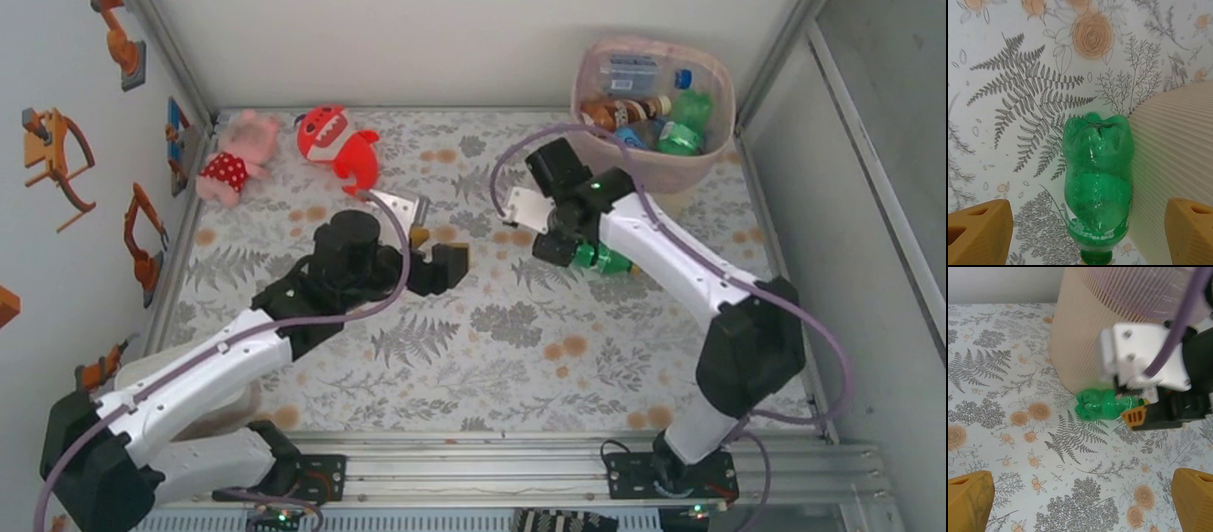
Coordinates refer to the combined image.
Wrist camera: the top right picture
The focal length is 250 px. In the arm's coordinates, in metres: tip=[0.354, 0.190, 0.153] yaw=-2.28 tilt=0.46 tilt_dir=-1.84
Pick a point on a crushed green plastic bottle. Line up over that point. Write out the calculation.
Crushed green plastic bottle: pixel (1097, 177)
Where the gripper would land: (1021, 120)
Error right in the image: about 0.049 m
Error up in the image: about -0.042 m
Image right, in the arm's axes = (cos(yaw), sin(yaw)) = (cos(-2.28), sin(-2.28)) = (-0.651, -0.759)
Image up, in the arm's axes = (-sin(yaw), cos(yaw)) = (0.759, -0.651)
Move = error right * image right + error up * image up = 0.049 * (-0.651, -0.759) + (-0.042) * (0.759, -0.651) = (-0.064, -0.010) m
Target = tip + move = (0.354, 0.190) + (-0.064, -0.010) = (0.290, 0.180) m
Length of the move = sqrt((-0.064)^2 + (-0.010)^2) = 0.065 m
Lined up before the move (within 0.02 m)? 0.065 >= 0.02, so no
